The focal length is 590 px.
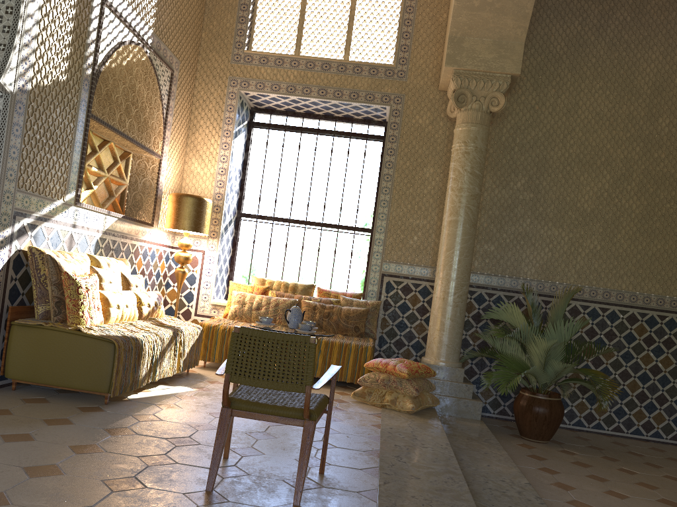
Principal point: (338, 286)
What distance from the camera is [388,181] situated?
1060cm

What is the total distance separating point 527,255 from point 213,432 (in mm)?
6792

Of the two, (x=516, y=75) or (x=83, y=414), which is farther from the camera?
(x=516, y=75)

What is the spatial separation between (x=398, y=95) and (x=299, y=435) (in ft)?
22.7

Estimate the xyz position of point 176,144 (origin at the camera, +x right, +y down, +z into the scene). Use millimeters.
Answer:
(-2881, -2533, 10434)

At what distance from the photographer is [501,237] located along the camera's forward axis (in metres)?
10.4

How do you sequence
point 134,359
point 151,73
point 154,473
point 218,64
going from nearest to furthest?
point 154,473 → point 134,359 → point 151,73 → point 218,64

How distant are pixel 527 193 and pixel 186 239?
6.04 m

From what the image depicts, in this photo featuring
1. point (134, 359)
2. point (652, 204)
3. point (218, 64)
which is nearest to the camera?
point (134, 359)

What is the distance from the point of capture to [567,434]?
991cm

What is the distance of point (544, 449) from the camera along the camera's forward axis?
851 centimetres

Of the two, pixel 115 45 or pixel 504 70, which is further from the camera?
pixel 504 70

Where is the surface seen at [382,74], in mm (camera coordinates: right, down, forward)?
(799, -3856, 10638)

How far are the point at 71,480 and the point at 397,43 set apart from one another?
9452 millimetres

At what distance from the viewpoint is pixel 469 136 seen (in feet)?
31.5

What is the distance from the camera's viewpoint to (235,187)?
11405 mm

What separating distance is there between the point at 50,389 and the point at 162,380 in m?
1.62

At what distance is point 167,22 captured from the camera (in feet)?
30.9

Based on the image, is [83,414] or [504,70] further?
[504,70]

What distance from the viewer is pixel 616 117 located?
1029 cm

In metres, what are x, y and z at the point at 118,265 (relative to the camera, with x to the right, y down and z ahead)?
(-3.11, -0.30, 8.27)

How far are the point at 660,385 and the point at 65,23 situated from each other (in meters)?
10.5

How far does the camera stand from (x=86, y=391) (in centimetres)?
631
